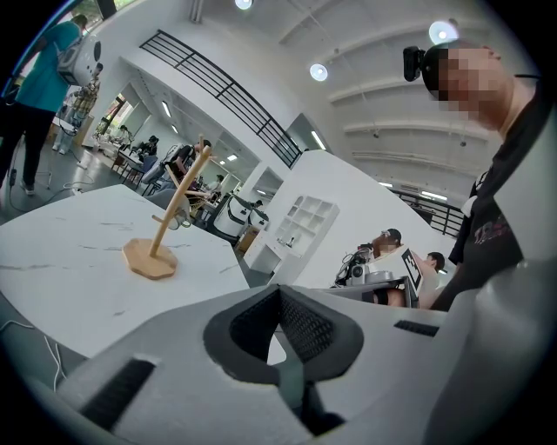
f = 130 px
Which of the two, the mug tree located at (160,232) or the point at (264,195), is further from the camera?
The point at (264,195).
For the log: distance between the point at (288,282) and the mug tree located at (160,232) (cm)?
229 cm.
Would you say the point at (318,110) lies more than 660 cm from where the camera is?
No.
